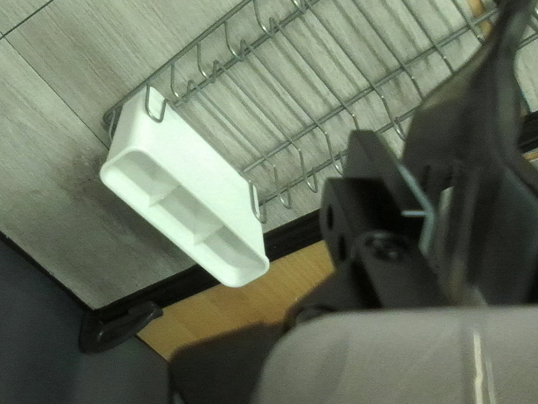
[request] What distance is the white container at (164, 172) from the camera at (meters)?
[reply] Looks like 0.430 m.
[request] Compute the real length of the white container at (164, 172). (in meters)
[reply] Maybe 0.163 m.
